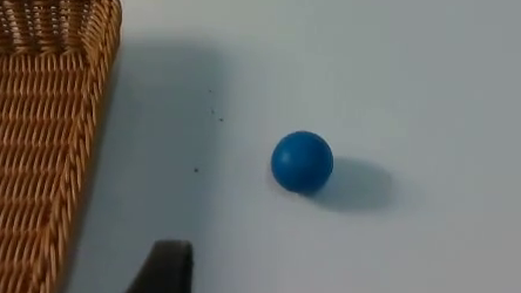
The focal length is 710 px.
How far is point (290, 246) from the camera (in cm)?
48.3
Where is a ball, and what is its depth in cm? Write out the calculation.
Position in the image: (303, 156)
Edges: (274, 148), (329, 175)
Size in the image = √((329 - 274)² + (175 - 148)²) = 61 px
Actual size ≈ 4.2 cm
Depth = focal length · actual size / size in the image = 710 · 4.2 / 61 = 48.9 cm
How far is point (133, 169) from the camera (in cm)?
53.2
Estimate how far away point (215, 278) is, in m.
0.47
